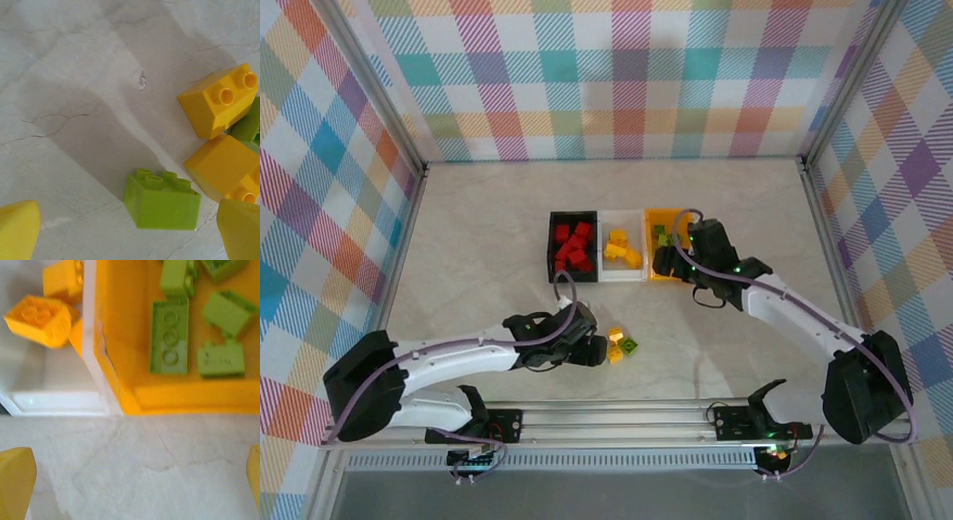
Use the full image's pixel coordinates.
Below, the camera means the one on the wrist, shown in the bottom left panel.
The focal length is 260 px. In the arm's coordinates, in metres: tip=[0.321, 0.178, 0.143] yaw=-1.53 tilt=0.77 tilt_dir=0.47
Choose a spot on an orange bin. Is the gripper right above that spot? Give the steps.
Orange bin: pixel (206, 397)
Spot straight below the gripper: (200, 438)
Offset right in the image ≈ 0.012 m
Offset up in the image ≈ 0.029 m
Image right, in the arm's axes = (cos(yaw), sin(yaw)) = (cos(-1.53), sin(-1.53)) = (0.041, -0.999)
Image up, in the arm's axes = (-sin(yaw), cos(yaw)) = (0.999, 0.041)
Move = offset right × image right + offset up × image up = 0.012 × (0.041, -0.999) + 0.029 × (0.999, 0.041) = (0.029, -0.011) m
Target = tip + move = (0.321, 0.178) + (0.029, -0.011) = (0.350, 0.167) m
Distance to move = √(0.029² + (-0.011)²) = 0.031 m
Lined up (within 0.02 m)? 0.031 ≥ 0.02, so no
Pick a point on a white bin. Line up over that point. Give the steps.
White bin: pixel (27, 376)
Spot straight below the gripper: (200, 438)
Offset right in the image ≈ -0.162 m
Offset up in the image ≈ 0.059 m
Image right, in the arm's axes = (cos(yaw), sin(yaw)) = (cos(-1.53), sin(-1.53)) = (0.041, -0.999)
Image up, in the arm's axes = (-sin(yaw), cos(yaw)) = (0.999, 0.041)
Move = offset right × image right + offset up × image up = -0.162 × (0.041, -0.999) + 0.059 × (0.999, 0.041) = (0.052, 0.164) m
Target = tip + move = (0.321, 0.178) + (0.052, 0.164) = (0.373, 0.342) m
Distance to move = √(0.052² + 0.164²) = 0.172 m
Lined up already (within 0.02 m)? 0.172 ≥ 0.02, so no
